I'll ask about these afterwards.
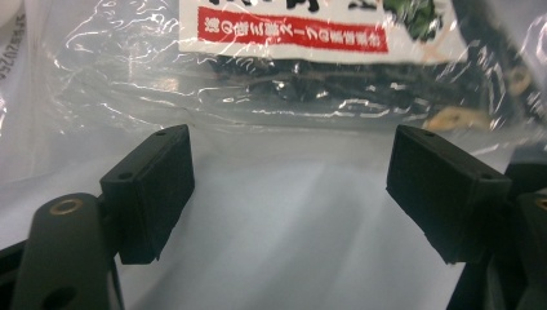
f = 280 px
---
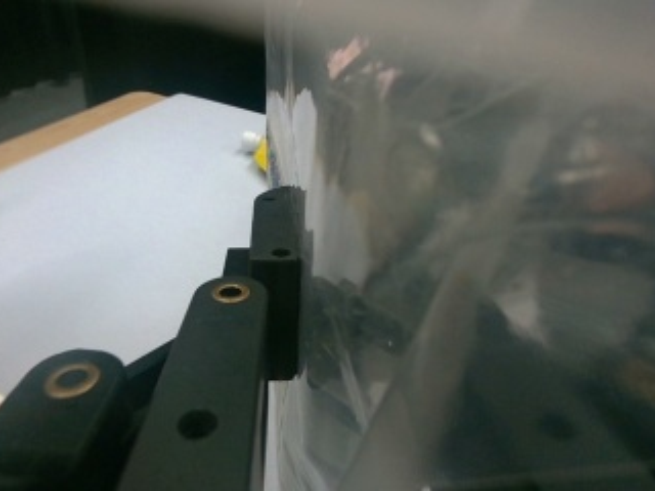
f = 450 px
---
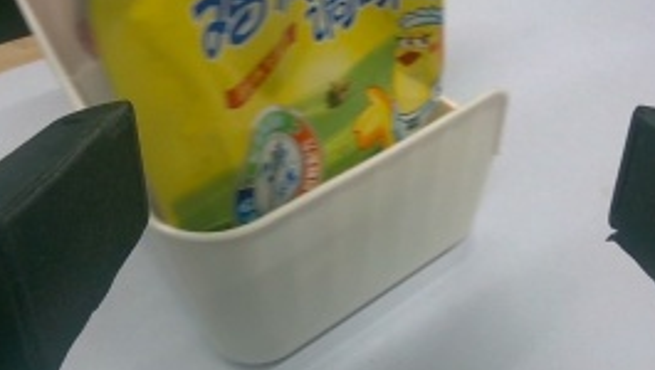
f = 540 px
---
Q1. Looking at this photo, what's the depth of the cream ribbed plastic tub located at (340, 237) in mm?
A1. 175mm

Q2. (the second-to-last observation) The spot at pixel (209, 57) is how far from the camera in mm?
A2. 1114mm

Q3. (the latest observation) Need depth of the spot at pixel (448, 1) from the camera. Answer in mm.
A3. 435mm

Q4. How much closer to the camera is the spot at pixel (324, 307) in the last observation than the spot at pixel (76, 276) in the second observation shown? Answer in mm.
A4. 117mm

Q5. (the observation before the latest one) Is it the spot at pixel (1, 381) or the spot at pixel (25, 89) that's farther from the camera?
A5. The spot at pixel (25, 89)

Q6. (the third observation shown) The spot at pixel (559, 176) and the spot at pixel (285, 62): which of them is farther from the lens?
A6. The spot at pixel (559, 176)

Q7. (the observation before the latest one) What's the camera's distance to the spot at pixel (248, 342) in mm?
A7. 66mm

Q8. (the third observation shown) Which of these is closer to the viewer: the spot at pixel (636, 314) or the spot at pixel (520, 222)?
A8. The spot at pixel (636, 314)

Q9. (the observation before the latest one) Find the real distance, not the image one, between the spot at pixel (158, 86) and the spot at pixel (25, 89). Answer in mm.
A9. 1440mm

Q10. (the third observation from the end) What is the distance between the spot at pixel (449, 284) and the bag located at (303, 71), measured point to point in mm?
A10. 95mm

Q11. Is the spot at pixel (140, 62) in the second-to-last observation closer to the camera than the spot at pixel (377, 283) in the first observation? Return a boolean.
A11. False

